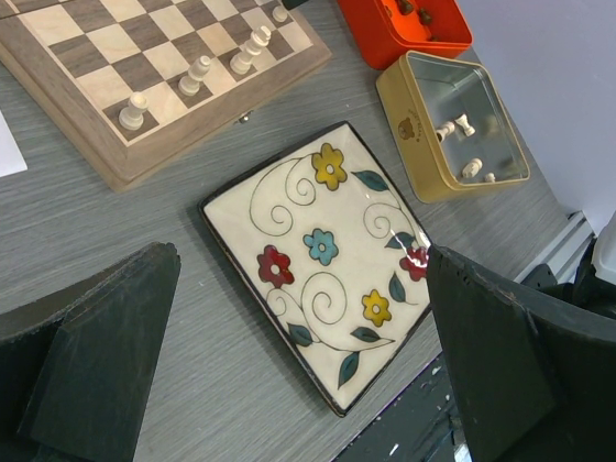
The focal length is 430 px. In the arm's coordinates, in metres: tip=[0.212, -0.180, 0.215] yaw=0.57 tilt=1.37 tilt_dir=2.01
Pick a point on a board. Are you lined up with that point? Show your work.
Board: at (97, 19)
Going straight down, the gripper lands at: (149, 333)
Error right in the picture ≈ -0.085 m
Error up in the picture ≈ 0.231 m
Picture right, in the arm's axes = (cos(yaw), sin(yaw)) = (cos(0.57), sin(0.57)) = (0.842, 0.540)
Picture up, in the arm's axes = (-sin(yaw), cos(yaw)) = (-0.540, 0.842)
Move = error right × picture right + error up × picture up = -0.085 × (0.842, 0.540) + 0.231 × (-0.540, 0.842) = (-0.196, 0.149) m
Target = tip + move = (0.212, -0.180) + (-0.196, 0.149) = (0.016, -0.031) m
Length of the move = √((-0.196)² + 0.149²) = 0.246 m
Lined up (within 0.02 m)? 0.246 ≥ 0.02, so no
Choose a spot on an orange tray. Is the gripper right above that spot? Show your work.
Orange tray: at (386, 33)
Going straight down, the gripper lands at: (149, 333)
Error right in the picture ≈ 0.214 m
Error up in the picture ≈ 0.365 m
Picture right, in the arm's axes = (cos(yaw), sin(yaw)) = (cos(0.57), sin(0.57)) = (0.842, 0.540)
Picture up, in the arm's axes = (-sin(yaw), cos(yaw)) = (-0.540, 0.842)
Move = error right × picture right + error up × picture up = 0.214 × (0.842, 0.540) + 0.365 × (-0.540, 0.842) = (-0.017, 0.423) m
Target = tip + move = (0.212, -0.180) + (-0.017, 0.423) = (0.195, 0.243) m
Length of the move = √((-0.017)² + 0.423²) = 0.423 m
Lined up (within 0.02 m)? 0.423 ≥ 0.02, so no
